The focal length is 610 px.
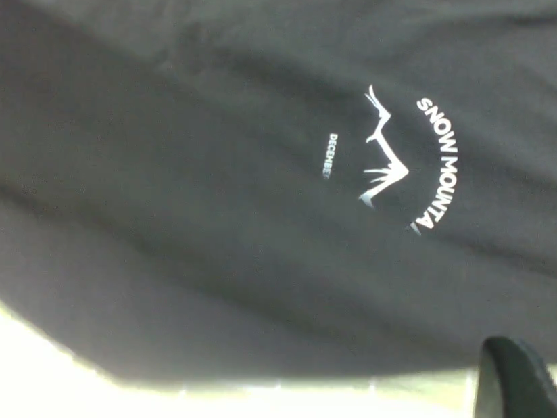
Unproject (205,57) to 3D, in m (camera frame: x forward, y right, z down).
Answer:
(0.366, -0.043, -0.089)

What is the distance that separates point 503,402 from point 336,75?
0.963ft

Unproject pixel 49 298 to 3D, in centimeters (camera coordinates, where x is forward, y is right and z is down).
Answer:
(33.8, -12.1, 4.8)

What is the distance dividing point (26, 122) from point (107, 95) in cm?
4.8

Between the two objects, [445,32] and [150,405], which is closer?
[150,405]

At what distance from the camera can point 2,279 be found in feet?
1.122

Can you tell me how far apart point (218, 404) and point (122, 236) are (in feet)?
0.342

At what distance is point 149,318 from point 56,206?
0.268 feet

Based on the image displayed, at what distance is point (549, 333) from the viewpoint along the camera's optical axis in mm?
316

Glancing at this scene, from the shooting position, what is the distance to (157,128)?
1.172 ft

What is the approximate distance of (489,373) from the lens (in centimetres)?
9.6

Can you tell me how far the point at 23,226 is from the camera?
34.8cm

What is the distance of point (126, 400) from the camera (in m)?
0.322

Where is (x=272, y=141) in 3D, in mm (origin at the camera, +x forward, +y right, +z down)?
(352, -4, -38)

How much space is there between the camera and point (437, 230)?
1.093 ft

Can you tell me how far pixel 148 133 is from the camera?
35.6cm

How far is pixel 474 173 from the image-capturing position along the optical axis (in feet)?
1.115

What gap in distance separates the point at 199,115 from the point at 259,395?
159mm

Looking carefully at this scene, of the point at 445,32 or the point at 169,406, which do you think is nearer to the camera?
the point at 169,406

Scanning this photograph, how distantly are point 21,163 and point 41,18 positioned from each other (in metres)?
0.090
